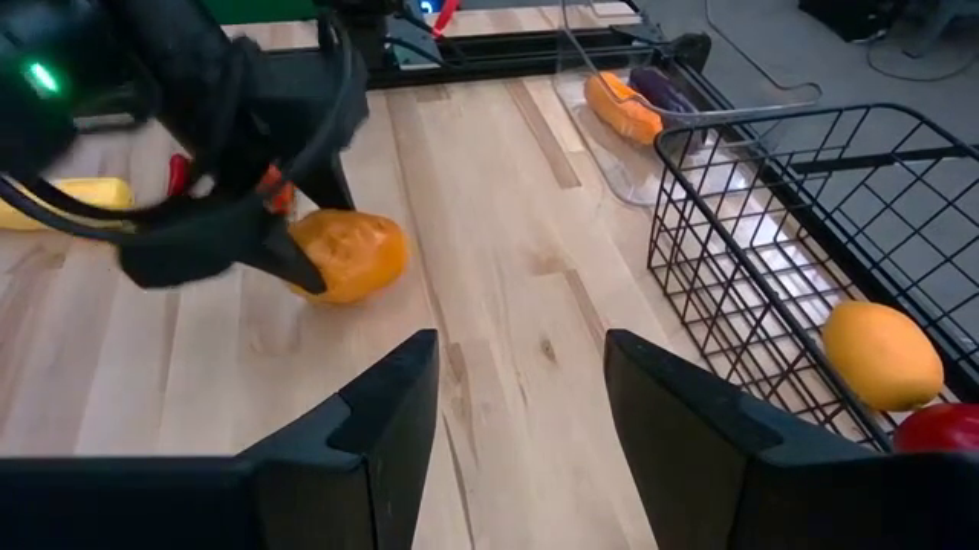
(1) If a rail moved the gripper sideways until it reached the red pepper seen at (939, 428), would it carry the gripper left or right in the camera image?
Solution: right
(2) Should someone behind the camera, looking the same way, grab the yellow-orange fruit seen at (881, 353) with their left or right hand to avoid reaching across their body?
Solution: right
